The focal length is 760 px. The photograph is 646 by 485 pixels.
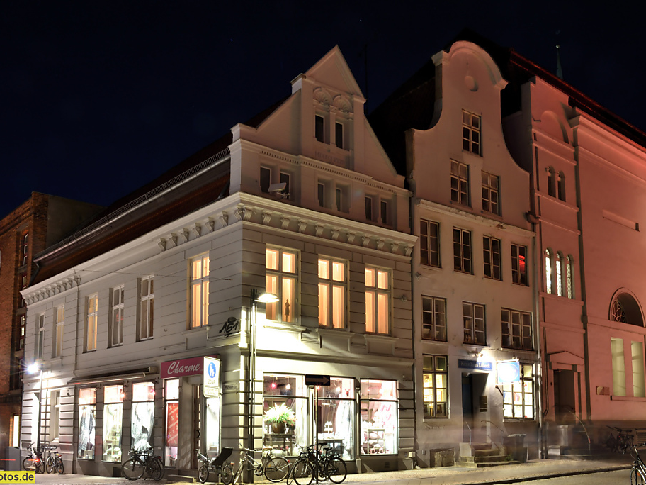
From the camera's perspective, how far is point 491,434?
28.6m

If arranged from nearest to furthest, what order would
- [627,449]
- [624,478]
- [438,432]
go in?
1. [624,478]
2. [438,432]
3. [627,449]

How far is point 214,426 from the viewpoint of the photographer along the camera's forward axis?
886 inches

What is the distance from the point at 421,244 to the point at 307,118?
6.65 meters

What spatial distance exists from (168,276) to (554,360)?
16545 millimetres

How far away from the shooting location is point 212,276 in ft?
77.2

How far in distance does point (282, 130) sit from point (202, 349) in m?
7.30

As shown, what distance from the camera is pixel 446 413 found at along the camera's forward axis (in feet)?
90.3

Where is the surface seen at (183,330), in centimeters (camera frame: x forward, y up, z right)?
(2451, -283, -447)

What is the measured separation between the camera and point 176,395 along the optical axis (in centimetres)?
2447

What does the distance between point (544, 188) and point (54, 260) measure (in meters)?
23.1

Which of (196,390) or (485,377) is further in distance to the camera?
(485,377)

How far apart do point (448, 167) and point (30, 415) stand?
21.7m

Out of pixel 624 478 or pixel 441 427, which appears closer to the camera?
pixel 624 478

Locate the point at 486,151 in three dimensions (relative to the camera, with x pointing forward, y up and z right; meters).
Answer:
(31.40, 3.74, 6.73)

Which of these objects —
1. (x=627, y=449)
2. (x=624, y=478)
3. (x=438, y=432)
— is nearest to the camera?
(x=624, y=478)

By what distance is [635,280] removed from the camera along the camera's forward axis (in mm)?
37899

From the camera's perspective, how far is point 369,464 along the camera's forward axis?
2471 cm

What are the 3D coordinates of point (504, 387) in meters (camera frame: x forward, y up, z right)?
(29.79, -5.64, 7.08)

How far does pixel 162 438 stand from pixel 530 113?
20611 millimetres

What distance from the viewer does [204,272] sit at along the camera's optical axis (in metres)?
24.2

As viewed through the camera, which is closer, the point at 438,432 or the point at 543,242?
the point at 438,432

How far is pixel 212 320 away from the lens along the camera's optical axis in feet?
76.0
